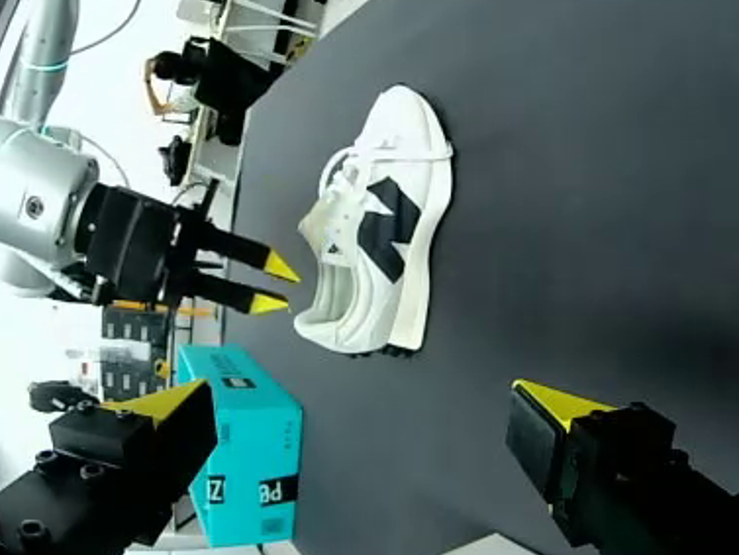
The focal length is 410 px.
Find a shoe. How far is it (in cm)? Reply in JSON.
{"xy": [387, 191], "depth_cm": 40.0}
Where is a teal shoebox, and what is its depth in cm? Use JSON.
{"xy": [246, 481], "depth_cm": 56.4}
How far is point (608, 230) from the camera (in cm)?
26.0
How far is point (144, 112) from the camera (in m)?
2.979
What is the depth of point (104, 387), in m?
2.424
